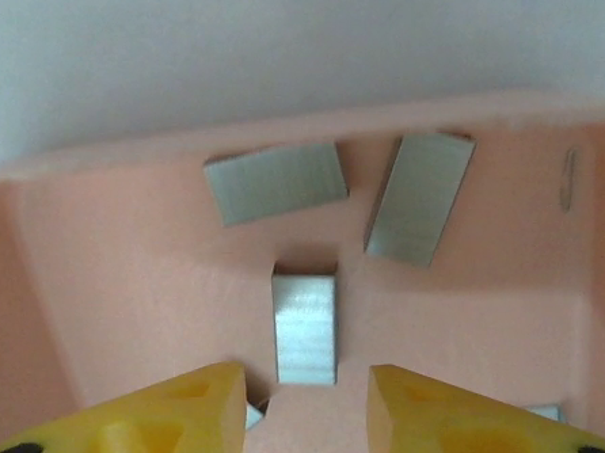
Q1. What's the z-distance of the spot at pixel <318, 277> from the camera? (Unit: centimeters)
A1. The spot at pixel <318, 277> sits about 10.4 cm away.

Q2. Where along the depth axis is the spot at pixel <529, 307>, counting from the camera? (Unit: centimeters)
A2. The camera is 10.9 cm from the spot at pixel <529, 307>.

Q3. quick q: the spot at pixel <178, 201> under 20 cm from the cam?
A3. Yep.

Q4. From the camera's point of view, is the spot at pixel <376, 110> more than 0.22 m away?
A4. Nope.

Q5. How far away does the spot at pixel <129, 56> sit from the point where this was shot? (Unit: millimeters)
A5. The depth is 96 mm.

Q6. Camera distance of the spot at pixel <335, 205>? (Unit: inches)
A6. Estimated at 4.1 in.

